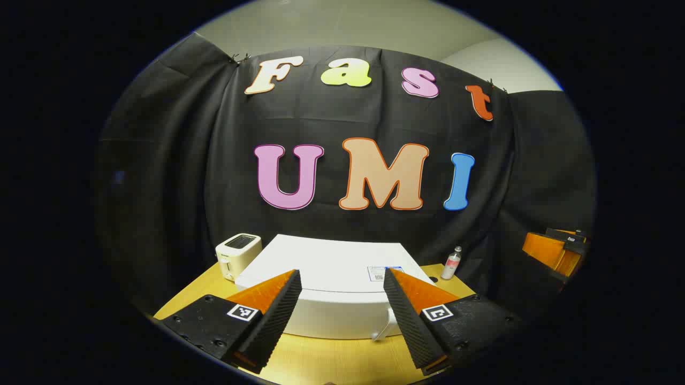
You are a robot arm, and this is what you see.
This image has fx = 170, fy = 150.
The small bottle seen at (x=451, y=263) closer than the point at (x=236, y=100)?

yes

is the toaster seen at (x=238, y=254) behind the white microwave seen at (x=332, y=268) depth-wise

yes

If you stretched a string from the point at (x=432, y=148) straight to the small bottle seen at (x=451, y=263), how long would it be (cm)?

about 54cm

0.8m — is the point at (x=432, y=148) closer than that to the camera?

yes

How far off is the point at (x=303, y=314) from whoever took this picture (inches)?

about 9in

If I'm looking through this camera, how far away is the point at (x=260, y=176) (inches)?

about 26in

